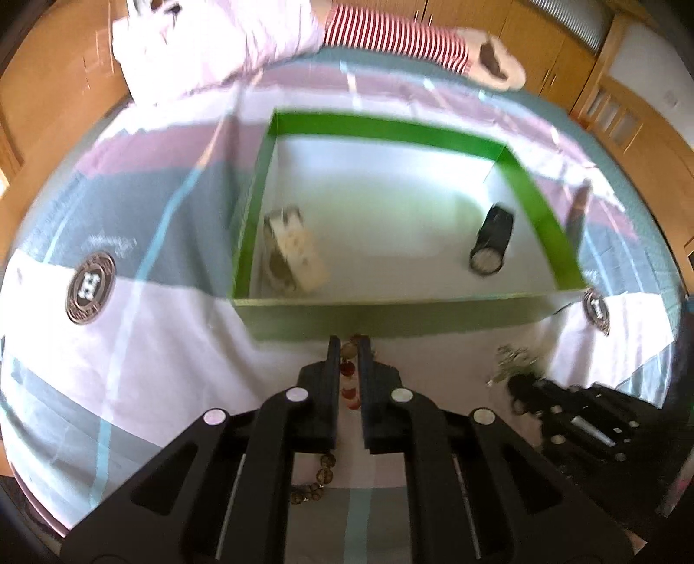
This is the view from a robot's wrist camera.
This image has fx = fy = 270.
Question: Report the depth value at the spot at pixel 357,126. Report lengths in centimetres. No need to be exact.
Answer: Approx. 24 cm.

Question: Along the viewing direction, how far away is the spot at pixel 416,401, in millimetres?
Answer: Approx. 74 mm.

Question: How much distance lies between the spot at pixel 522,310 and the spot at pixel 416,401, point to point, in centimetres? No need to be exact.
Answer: Approx. 15 cm.

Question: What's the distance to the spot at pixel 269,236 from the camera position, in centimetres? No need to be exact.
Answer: Approx. 16 cm.

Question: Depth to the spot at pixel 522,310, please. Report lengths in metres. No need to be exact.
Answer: Approx. 0.17 m.

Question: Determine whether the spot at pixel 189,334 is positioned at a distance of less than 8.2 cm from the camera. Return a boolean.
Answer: False

